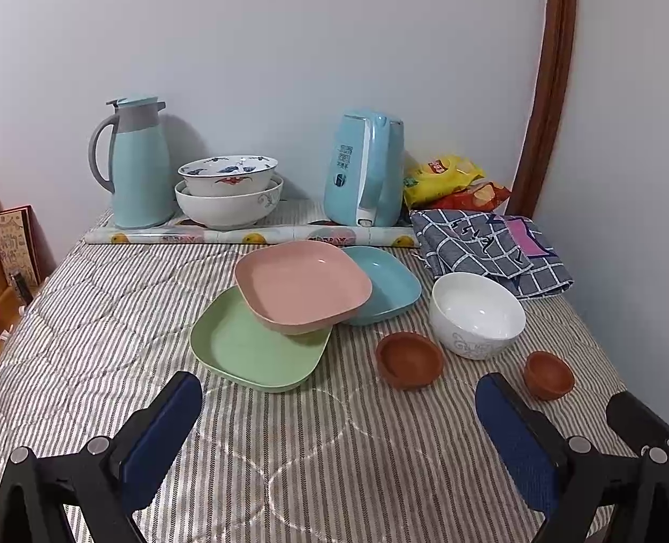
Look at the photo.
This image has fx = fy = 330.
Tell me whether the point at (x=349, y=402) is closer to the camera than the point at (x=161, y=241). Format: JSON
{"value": true}
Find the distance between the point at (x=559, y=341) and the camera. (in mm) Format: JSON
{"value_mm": 399}
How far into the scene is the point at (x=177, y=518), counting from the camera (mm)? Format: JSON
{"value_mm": 188}
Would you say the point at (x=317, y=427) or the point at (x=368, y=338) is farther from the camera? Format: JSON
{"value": "point at (x=368, y=338)"}
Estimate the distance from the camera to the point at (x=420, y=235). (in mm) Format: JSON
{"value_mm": 523}
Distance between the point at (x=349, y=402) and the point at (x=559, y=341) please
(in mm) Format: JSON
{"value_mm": 335}
